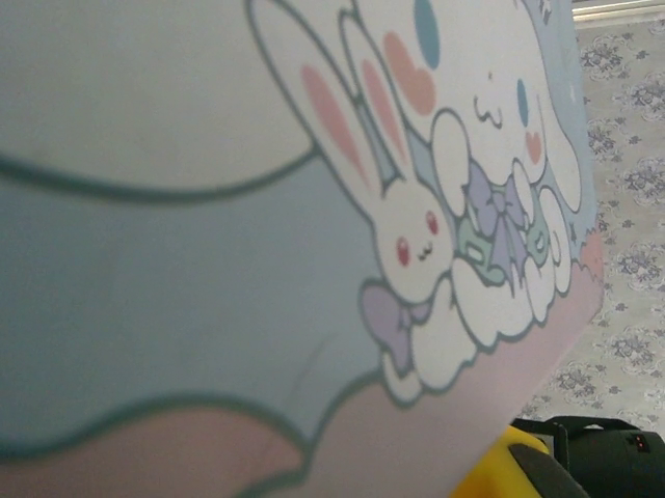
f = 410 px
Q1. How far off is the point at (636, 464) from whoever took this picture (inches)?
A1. 8.0 in

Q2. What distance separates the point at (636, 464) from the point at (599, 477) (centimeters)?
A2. 1.9 cm

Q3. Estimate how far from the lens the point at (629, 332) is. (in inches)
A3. 21.8 in

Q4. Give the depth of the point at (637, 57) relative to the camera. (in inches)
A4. 21.9 in

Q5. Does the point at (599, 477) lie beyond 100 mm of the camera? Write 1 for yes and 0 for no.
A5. 1

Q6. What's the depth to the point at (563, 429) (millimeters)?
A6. 171 mm

